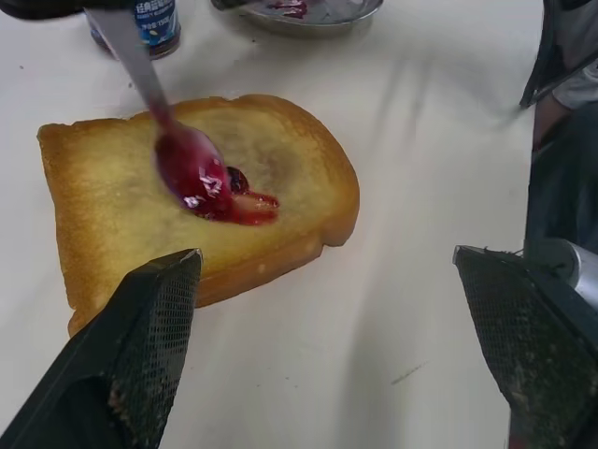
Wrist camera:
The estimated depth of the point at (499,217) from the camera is 8.3 inches.
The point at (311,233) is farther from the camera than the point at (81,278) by 1.0 inches.
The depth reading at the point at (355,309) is 6.6 inches.
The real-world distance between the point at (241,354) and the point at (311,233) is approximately 2.3 inches.
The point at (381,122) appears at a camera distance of 9.6 inches.
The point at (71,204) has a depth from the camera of 6.2 inches.
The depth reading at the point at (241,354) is 5.9 inches.
